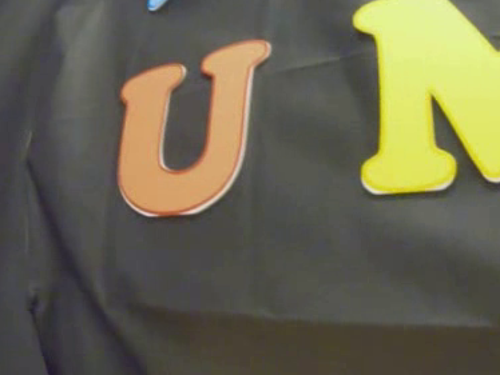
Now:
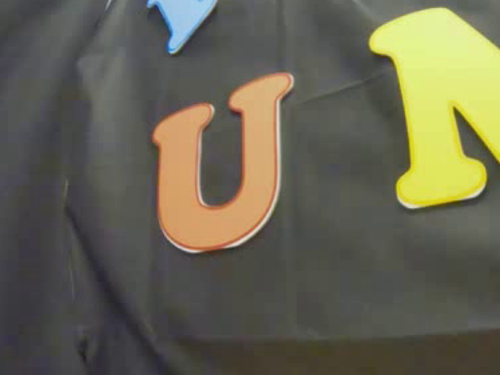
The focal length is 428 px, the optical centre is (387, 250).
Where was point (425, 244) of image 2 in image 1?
[385, 232]
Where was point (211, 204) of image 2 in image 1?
[172, 168]
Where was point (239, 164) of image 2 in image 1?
[205, 130]
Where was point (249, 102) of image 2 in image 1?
[222, 66]
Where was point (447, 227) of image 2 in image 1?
[409, 217]
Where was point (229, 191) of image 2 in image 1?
[191, 156]
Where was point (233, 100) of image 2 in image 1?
[206, 63]
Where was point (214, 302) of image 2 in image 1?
[166, 272]
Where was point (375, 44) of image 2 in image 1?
[359, 21]
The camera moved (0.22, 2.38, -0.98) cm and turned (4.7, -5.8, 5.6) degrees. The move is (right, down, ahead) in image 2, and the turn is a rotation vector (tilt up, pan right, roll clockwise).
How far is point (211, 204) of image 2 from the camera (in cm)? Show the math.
In image 1: (172, 168)
Lens distortion: too large to triangulate
Estimated depth: about 63.8 cm
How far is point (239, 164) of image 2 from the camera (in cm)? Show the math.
In image 1: (205, 130)
Lens distortion: too large to triangulate
Estimated depth: about 62.6 cm
